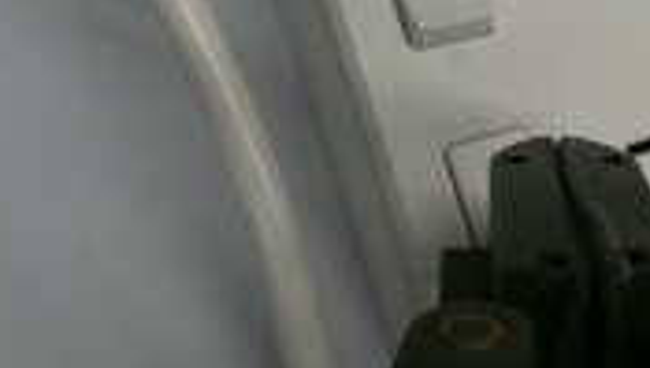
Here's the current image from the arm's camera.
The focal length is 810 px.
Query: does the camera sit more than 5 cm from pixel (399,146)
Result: yes
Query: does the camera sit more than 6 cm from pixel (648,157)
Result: yes
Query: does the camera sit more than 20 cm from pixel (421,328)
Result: no
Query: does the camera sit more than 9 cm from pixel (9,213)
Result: yes
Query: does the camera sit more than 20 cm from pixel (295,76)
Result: no
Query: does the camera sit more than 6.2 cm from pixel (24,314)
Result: yes
